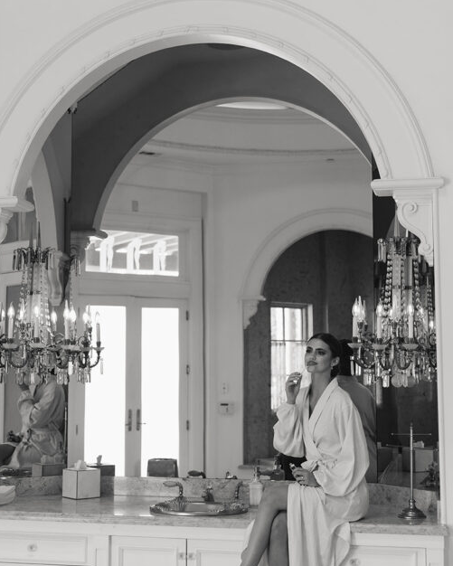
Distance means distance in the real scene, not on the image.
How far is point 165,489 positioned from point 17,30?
2.51 metres

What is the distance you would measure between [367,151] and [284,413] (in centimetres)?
152

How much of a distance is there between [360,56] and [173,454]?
2.26m

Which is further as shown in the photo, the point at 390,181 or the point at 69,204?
the point at 69,204

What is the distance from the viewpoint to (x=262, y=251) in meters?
4.60

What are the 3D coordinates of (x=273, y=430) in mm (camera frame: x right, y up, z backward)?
(251, -787, -4267)

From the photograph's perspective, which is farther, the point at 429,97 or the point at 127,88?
the point at 127,88

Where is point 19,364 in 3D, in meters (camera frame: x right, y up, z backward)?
(-1.14, -0.45, -4.42)

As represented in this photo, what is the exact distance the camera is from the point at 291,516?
3437 mm

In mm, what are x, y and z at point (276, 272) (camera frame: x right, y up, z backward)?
(277, 55, -4541)

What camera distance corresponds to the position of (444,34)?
3.80 metres

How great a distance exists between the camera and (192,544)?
3552 millimetres

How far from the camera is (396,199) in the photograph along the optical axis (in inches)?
146

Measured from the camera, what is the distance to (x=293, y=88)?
182 inches

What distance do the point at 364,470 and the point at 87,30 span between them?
2.52 meters

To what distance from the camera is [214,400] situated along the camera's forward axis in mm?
4472

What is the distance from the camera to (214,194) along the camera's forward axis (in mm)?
4733

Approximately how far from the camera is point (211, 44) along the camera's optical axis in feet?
15.5

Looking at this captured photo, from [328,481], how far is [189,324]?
1403 millimetres

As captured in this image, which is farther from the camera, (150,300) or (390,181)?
(150,300)

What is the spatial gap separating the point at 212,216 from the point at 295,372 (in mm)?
1045
